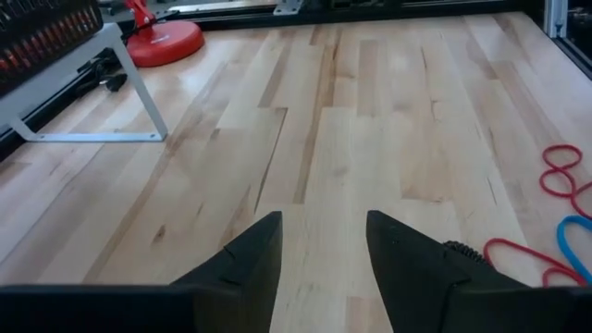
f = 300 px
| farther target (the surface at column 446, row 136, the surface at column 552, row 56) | the surface at column 552, row 56 |
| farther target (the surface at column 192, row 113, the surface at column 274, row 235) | the surface at column 192, row 113 |
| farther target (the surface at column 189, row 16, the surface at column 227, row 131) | the surface at column 189, row 16 |
